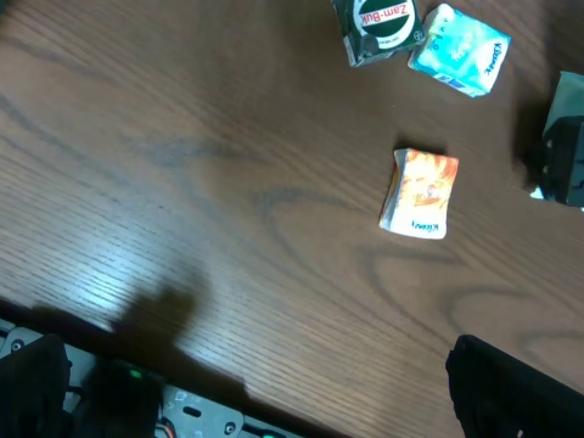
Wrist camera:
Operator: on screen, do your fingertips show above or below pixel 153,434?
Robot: above
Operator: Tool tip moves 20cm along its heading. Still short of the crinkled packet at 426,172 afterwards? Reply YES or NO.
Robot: YES
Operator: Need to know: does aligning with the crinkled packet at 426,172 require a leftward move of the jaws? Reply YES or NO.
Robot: NO
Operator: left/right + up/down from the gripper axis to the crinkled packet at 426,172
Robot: 14.7cm to the right; 3.9cm down
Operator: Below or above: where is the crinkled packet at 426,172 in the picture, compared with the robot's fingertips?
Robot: above
